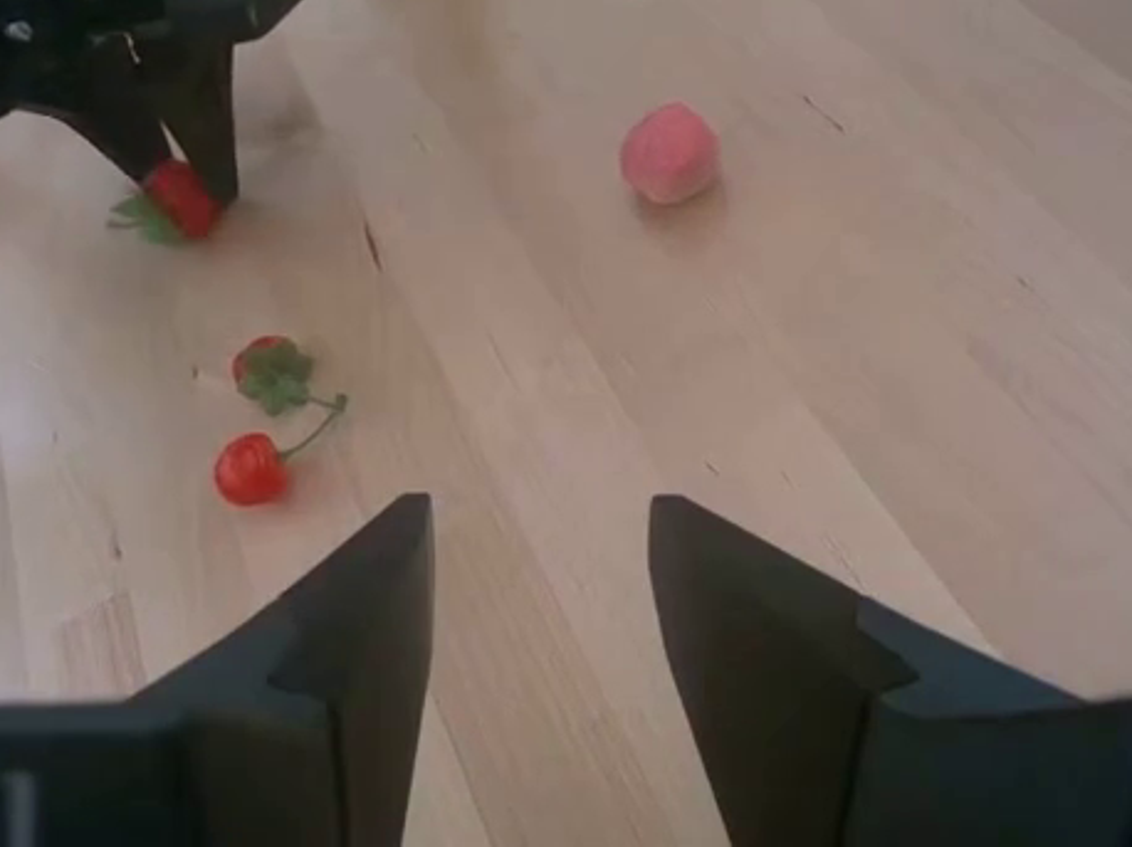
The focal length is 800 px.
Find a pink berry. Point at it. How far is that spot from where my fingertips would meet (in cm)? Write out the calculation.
Where the fingertips would meet: pixel (565, 542), depth ≈ 10.9 cm
Pink berry: pixel (668, 146), depth ≈ 26.6 cm
Forward = object depth - fingertip depth = 26.6 - 10.9 = 15.7 cm
Right of the fingertips ≈ 5.0 cm
Down from the fingertips ≈ -10.5 cm
Total distance = √(forward² + right² + down²) = √(15.7² + 5.0² + (-10.5)²) = 19.5 cm
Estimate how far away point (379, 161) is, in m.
0.343
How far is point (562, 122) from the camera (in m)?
0.319
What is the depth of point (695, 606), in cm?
8.8
